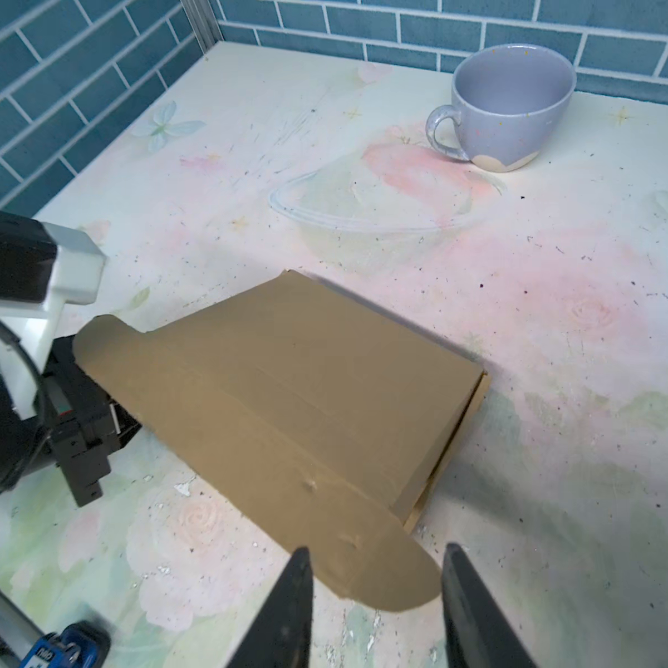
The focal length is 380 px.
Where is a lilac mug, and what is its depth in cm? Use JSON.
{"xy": [513, 84], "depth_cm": 42.5}
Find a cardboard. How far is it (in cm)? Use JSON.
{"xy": [316, 409], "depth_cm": 21.9}
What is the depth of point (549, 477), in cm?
28.2
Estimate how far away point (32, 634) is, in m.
0.28
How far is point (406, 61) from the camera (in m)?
0.59
